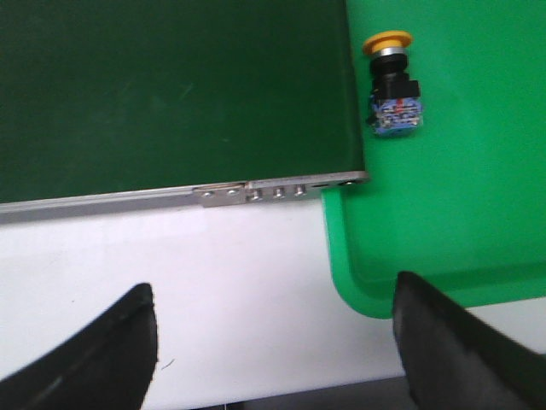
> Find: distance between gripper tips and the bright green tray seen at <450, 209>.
approx 0.264 m
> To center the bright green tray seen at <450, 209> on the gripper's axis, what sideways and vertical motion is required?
0.139 m to the right and 0.059 m down
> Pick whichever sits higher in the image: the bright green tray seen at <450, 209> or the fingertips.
the bright green tray seen at <450, 209>
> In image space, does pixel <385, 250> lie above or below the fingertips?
above
